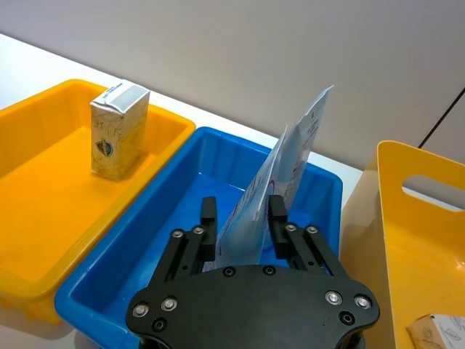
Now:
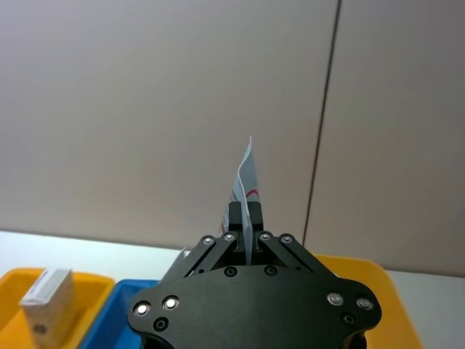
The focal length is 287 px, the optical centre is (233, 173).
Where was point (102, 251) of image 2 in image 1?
[165, 106]
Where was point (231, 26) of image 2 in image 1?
out of view
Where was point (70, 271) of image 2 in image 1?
[148, 94]
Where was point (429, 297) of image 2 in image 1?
out of view
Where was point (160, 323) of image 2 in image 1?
on the gripper
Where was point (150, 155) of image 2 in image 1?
out of view
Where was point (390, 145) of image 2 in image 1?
out of view
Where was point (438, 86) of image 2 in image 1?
out of view
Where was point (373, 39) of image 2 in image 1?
out of view
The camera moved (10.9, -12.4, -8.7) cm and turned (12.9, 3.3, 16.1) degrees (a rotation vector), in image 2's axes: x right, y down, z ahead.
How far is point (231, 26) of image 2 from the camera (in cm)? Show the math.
Same point in image 1: out of view, so can't triangulate
Estimated depth: about 39.3 cm
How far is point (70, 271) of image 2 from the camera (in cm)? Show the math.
Same point in image 1: (148, 94)
Lens distortion: small
With the camera's turn undone = (148, 94) rotated by (-12.9, -3.3, -16.1) degrees = (123, 187)
Parallax in y = 187 - 271 = -84 px
Pixels from centre = 187 - 173 = 14 px
Depth = (focal length * move down - pixels from centre * move ahead) / parallax = (287 * (-12.4) - 14 * (-8.7)) / (-84) = (-3558.8 - (-121.8)) / (-84) = -3437 / (-84) = 40.9 cm
